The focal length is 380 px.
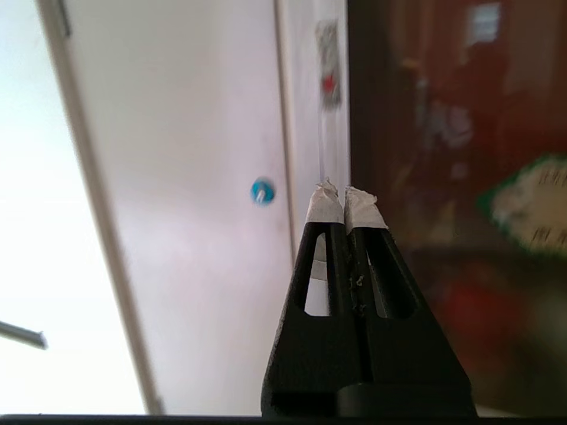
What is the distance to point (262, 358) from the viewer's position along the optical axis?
0.893 metres

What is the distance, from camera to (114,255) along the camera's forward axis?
105.2 cm

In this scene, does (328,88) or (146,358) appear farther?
(146,358)

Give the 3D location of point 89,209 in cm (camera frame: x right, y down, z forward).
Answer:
(-48.9, -0.7, 99.7)

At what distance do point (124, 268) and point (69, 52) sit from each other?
1.774 feet

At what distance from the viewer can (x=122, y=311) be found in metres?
1.098

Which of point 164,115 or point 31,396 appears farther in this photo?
point 31,396

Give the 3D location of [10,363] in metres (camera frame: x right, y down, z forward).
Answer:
(-1.024, 0.568, 1.494)

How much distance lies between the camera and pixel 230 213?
0.842m

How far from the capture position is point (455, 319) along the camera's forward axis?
19.74 inches

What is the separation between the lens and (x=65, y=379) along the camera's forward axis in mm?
1352

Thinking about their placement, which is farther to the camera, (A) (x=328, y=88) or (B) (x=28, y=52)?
(B) (x=28, y=52)

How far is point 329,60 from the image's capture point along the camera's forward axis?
1.298 feet

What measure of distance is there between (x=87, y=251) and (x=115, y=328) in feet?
0.794

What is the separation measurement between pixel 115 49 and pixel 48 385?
1.242 m

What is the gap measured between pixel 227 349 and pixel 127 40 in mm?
752

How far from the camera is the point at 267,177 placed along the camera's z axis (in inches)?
30.36

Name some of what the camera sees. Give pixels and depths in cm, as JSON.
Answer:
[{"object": "latch", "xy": [329, 82], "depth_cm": 40.1}]
